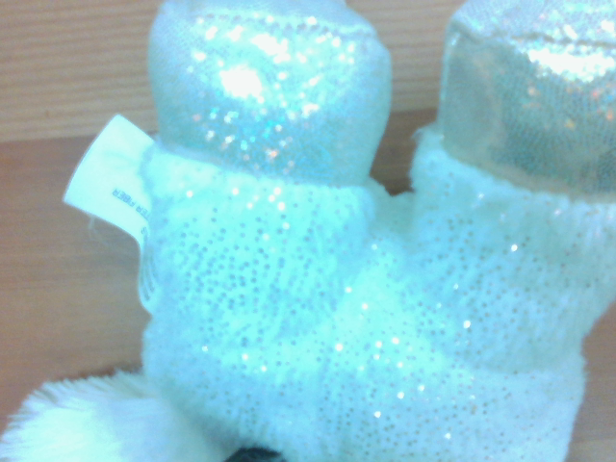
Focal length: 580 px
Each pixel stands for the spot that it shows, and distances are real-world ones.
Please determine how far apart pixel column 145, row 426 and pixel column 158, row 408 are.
Approx. 0.5cm.
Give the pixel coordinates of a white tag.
column 107, row 183
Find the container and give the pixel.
Not visible.
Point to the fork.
Not in the image.
